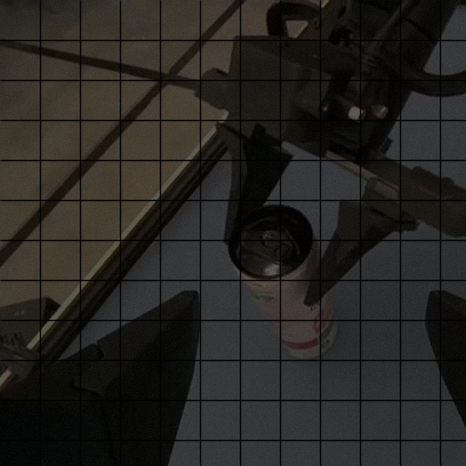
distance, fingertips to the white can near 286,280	15.5 cm
